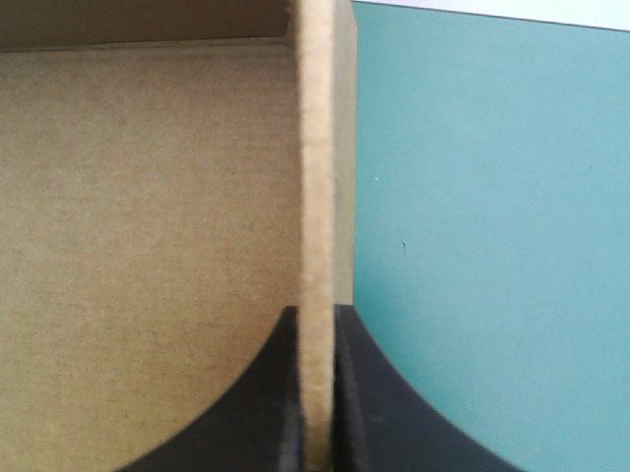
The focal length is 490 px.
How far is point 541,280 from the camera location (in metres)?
0.35

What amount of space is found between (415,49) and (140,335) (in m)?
0.33

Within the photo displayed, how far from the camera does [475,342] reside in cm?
34.2

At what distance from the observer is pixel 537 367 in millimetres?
331

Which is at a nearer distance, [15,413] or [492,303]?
[15,413]

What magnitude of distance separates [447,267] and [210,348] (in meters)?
0.23

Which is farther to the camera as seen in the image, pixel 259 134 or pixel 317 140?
pixel 259 134

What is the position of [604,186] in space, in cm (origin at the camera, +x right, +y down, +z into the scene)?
(21.1, -2.0, 35.7)

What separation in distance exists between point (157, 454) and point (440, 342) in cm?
31.0

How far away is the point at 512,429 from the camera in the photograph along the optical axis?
0.32 metres

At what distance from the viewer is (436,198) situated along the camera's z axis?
376mm

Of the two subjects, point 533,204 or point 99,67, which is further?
point 533,204

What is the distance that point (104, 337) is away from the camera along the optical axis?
0.591 feet

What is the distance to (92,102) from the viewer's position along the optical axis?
17.3 cm

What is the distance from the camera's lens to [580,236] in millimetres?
350

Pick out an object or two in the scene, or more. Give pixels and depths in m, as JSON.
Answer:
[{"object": "teal-green cover", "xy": [492, 247], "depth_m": 0.358}, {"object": "brown box", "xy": [149, 217], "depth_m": 0.175}]

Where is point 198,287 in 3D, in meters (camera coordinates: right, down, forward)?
(-0.042, 0.027, 0.178)

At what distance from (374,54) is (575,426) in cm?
31.5
